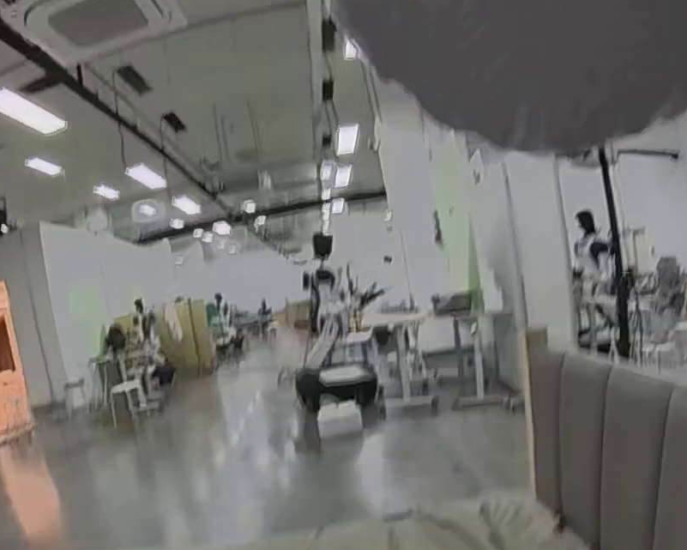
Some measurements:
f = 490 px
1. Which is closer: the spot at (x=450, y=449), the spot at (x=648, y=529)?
the spot at (x=648, y=529)
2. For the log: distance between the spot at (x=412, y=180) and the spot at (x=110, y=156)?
~15.9 ft
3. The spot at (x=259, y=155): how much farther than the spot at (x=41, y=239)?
~6.9 ft
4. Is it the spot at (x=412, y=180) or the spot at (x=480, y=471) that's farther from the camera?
the spot at (x=412, y=180)
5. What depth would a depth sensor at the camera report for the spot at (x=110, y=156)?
~24.5 ft
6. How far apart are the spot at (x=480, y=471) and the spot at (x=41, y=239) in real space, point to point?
~22.2 ft
